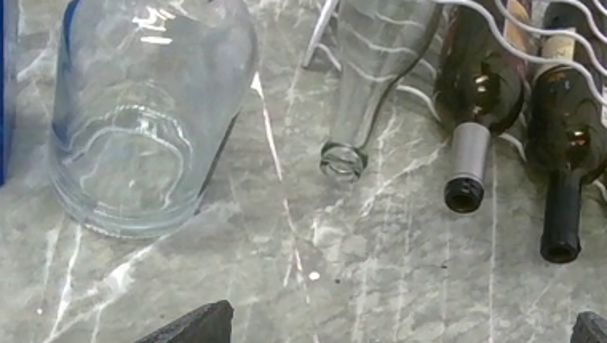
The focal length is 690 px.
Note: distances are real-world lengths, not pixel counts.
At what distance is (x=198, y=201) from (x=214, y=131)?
90mm

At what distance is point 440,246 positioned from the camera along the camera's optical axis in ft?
1.700

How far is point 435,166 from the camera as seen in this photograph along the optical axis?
564 mm

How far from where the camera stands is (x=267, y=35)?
1.899 ft

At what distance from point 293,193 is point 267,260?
60mm

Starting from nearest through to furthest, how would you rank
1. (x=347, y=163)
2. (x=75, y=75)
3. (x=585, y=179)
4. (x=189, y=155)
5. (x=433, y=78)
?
(x=75, y=75) → (x=189, y=155) → (x=347, y=163) → (x=585, y=179) → (x=433, y=78)

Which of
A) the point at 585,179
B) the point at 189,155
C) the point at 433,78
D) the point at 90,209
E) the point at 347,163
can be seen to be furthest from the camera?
the point at 433,78

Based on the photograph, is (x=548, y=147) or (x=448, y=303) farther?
(x=548, y=147)

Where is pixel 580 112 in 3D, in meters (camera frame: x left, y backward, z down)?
(-0.229, -0.549, -0.050)

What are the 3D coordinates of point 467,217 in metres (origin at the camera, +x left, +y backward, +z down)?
(-0.133, -0.545, 0.037)

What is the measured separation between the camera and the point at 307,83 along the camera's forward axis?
565 mm

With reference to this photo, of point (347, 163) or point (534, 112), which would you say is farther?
point (534, 112)

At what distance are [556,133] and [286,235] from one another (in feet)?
0.789

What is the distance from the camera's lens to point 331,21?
0.595 m

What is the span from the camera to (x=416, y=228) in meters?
0.520

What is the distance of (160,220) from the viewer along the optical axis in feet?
1.421

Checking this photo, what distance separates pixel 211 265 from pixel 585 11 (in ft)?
1.235

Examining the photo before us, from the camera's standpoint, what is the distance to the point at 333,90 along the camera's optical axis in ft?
1.874

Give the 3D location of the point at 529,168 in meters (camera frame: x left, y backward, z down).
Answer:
(-0.203, -0.601, -0.004)

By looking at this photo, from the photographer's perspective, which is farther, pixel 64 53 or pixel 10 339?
pixel 10 339

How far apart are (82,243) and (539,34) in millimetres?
389

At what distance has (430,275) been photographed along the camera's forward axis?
0.501 metres

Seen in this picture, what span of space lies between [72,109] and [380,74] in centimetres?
23.2
